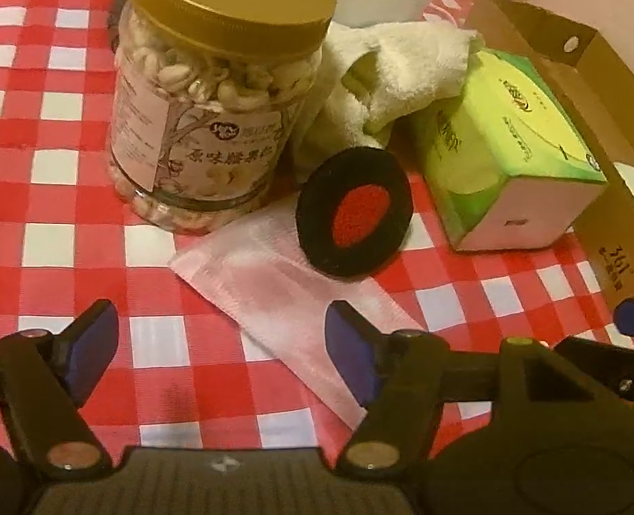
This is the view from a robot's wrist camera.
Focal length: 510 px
Operator: Hey, which is nearer the camera, the surface at column 437, row 388 or the surface at column 65, row 12?
Robot: The surface at column 437, row 388
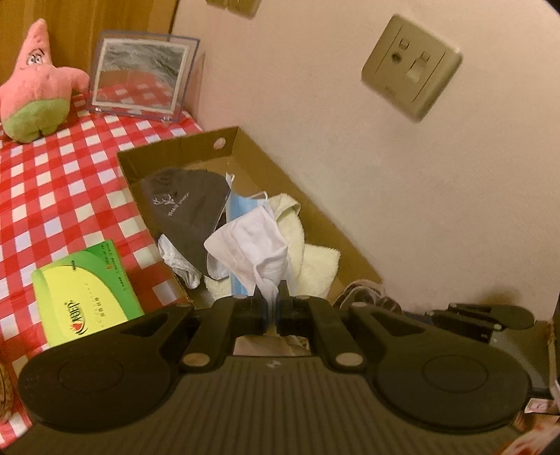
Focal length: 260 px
Operator: Hey, which is nearer the camera, the surface at column 366, row 175 or the surface at column 107, row 166?
Robot: The surface at column 366, row 175
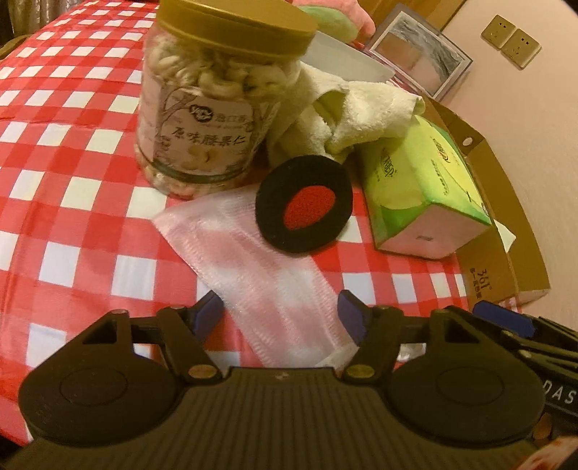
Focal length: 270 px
Operator: Hey, which is nearer the camera, the surface at column 327, row 71 or the surface at column 156, row 264?
Robot: The surface at column 156, row 264
